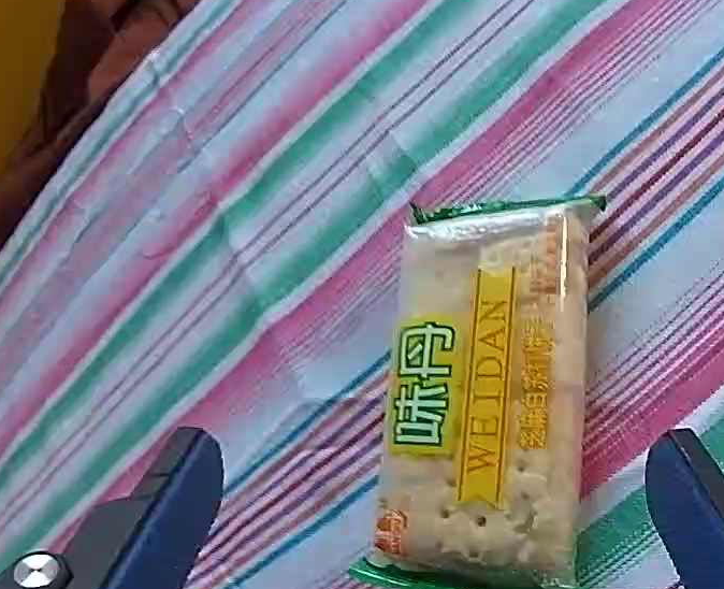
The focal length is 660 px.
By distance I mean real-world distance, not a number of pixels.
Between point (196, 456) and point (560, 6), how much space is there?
0.184m

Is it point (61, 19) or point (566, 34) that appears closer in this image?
point (566, 34)

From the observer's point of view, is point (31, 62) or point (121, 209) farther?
point (31, 62)

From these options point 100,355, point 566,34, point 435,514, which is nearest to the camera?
point 435,514

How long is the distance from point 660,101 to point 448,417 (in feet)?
0.355

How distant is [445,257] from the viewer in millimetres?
166

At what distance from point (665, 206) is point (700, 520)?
9.6cm

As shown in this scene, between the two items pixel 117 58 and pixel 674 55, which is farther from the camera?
pixel 117 58

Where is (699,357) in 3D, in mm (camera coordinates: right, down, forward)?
(80, 16, 144)

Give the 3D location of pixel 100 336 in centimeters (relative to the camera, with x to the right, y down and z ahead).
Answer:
(-12.3, 2.1, 29.5)

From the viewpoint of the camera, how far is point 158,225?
0.962 feet

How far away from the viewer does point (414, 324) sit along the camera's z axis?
0.166 meters

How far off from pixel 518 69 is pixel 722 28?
0.226 feet

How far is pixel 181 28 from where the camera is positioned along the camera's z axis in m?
0.363

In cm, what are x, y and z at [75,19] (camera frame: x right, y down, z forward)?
(-23.6, -21.5, 46.5)

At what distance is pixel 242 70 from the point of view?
296 mm

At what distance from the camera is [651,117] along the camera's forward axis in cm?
17.1

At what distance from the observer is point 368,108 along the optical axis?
239 millimetres

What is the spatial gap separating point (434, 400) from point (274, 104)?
167 mm

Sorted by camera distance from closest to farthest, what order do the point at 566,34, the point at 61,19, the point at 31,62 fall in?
the point at 566,34
the point at 61,19
the point at 31,62

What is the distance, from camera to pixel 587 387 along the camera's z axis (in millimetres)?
159

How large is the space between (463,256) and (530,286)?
0.020 metres

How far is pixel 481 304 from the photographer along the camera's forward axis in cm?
15.6
